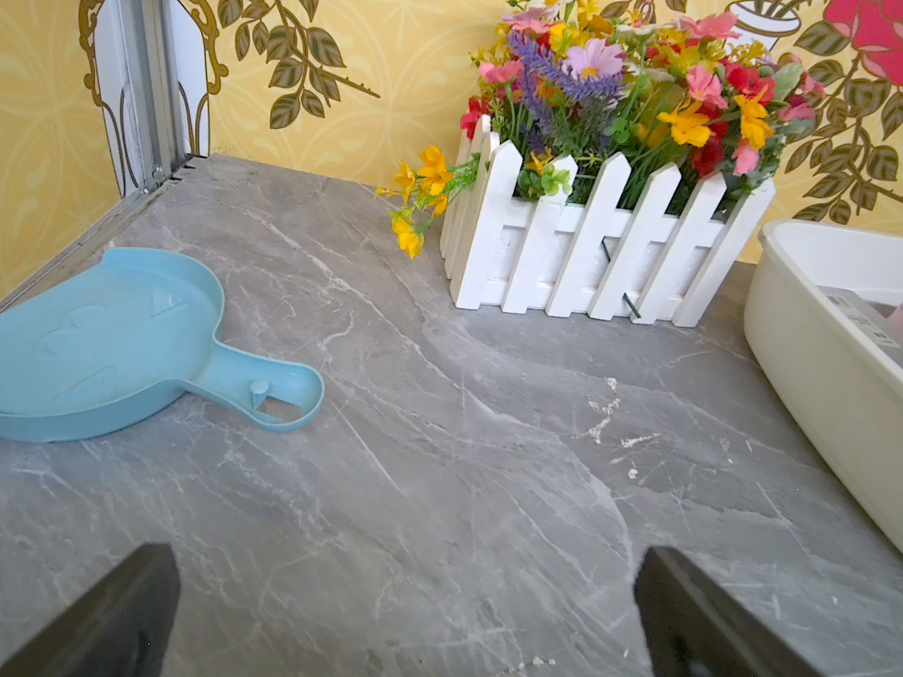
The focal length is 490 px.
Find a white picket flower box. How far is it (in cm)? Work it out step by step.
Location: (552, 256)
Opposite edges: (585, 312), (620, 153)
Size in the image = sqrt((620 - 585)**2 + (312 - 153)**2) = 163 px
True size ~ 11.9 cm
Depth = focal length * true size / size in the image = 490 * 11.9 / 163 = 35.8 cm
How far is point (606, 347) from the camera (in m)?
0.356
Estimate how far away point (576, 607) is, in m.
0.211
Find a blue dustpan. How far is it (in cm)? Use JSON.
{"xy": [61, 372], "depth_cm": 26.1}
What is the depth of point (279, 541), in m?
0.213
